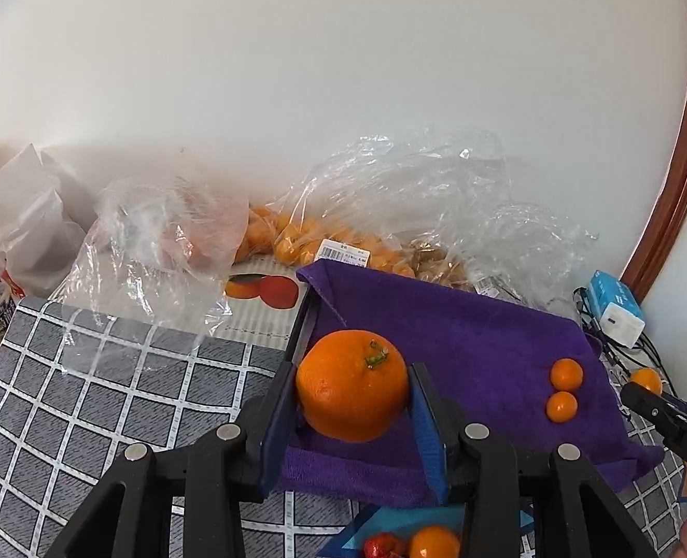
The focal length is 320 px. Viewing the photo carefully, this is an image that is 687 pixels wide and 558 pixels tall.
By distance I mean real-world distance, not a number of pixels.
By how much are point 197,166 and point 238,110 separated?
3.84 inches

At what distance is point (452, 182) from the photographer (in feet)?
1.248

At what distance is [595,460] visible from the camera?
0.642 feet

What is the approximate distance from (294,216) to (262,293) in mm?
101

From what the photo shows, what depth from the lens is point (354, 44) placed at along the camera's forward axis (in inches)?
12.56

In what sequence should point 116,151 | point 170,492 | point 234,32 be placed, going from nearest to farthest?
1. point 170,492
2. point 234,32
3. point 116,151

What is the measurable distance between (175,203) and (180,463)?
11.44 inches

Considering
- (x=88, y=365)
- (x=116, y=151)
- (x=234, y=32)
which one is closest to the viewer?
(x=88, y=365)

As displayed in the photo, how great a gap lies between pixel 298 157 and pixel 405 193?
5.78 inches

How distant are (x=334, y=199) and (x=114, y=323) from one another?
27.3cm

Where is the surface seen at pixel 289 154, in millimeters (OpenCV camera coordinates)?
(-71, -164, 393)

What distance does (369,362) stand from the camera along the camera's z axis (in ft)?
0.335

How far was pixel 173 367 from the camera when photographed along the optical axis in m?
0.216

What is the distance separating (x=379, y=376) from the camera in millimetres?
101

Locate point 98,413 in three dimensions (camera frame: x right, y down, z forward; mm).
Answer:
(-180, 95, 166)

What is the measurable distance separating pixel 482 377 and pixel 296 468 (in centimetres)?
19.6

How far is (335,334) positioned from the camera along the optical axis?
115 mm

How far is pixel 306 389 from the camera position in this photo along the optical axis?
0.331 feet

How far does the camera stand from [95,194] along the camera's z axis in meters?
0.399

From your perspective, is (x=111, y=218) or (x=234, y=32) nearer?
(x=111, y=218)

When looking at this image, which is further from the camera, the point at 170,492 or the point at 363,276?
the point at 363,276

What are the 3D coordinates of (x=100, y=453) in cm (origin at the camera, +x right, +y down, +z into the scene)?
(-16.6, 11.5, 14.4)

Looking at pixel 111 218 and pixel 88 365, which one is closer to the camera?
pixel 88 365
